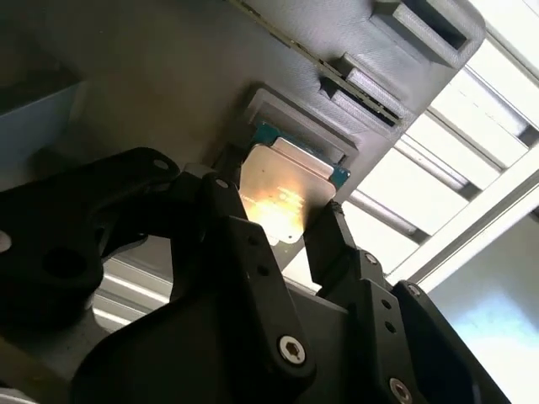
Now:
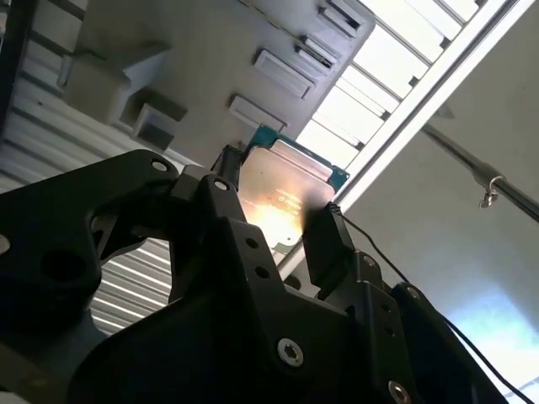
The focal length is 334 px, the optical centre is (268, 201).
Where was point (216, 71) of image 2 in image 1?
[172, 125]
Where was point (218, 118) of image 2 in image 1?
hidden
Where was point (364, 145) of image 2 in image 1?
[430, 237]
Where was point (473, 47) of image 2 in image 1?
out of view
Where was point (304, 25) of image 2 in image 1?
[341, 39]
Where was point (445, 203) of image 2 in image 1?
hidden
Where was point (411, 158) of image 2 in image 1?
hidden
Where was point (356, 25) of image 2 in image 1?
[457, 40]
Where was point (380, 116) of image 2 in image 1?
[463, 194]
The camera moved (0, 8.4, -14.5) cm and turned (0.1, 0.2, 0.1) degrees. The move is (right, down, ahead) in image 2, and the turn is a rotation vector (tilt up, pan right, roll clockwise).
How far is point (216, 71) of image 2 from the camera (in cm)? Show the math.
In image 1: (172, 125)
Lens distortion: small
Without the rotation = (172, 125) rotated by (-0.1, -0.2, -0.1) degrees = (171, 126)
Disparity in y = 126 - 71 = 55 px
Pixels from centre = 126 - 201 = -75 px
Depth = (focal length * move down - pixels from centre * move ahead) / disparity = (334 * 8.4 - (-75) * (-14.5)) / 55 = (2805.6 - 1087.5) / 55 = 1718.1 / 55 = 31.2 cm
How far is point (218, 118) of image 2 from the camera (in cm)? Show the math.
In image 1: hidden, so can't triangulate
Estimated depth ~ 33.2 cm
